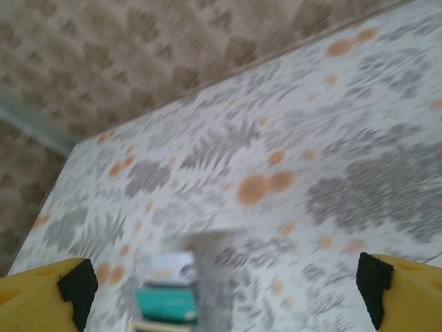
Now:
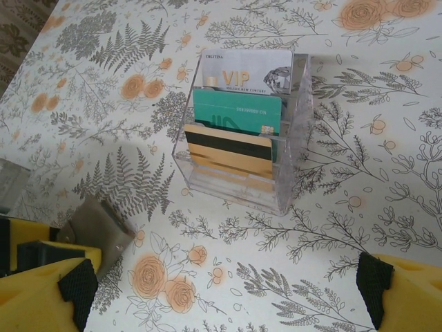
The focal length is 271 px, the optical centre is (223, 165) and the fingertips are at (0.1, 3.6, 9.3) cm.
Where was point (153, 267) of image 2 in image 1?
out of view
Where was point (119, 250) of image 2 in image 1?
out of view
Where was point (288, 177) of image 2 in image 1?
out of view
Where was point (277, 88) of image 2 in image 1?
[189, 279]
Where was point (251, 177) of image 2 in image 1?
out of view
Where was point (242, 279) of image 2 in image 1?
out of view
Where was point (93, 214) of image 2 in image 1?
out of view
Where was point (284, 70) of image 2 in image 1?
[192, 265]
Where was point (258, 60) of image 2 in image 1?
[174, 259]
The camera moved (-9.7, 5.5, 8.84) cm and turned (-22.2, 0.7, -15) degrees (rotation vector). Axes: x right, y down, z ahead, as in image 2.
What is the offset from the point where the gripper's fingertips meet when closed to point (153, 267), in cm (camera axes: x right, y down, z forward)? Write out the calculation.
In image 1: out of view, so can't triangulate
Depth by eye ≈ 26.6 cm
Right of the camera = (x - centre x) * depth / focal length = (153 - 223) * 26.6 / 271 = -6.9 cm
Down from the camera = (y - centre y) * depth / focal length = (267 - 165) * 26.6 / 271 = 10.0 cm
From the fingertips = (right, down, depth) - fingertips = (-6.9, 10.0, 26.6) - (0.1, 3.6, 9.3) = (-7.0, 6.4, 17.3) cm
Is that point where the fingertips would close? no
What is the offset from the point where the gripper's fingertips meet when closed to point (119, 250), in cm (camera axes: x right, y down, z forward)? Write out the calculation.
In image 1: out of view, so can't triangulate
Depth by eye ≈ 27.6 cm
Right of the camera = (x - centre x) * depth / focal length = (119 - 223) * 27.6 / 271 = -10.6 cm
Down from the camera = (y - centre y) * depth / focal length = (250 - 165) * 27.6 / 271 = 8.7 cm
From the fingertips = (right, down, depth) - fingertips = (-10.6, 8.7, 27.6) - (0.1, 3.6, 9.3) = (-10.7, 5.1, 18.3) cm
Is that point where the fingertips would close? no
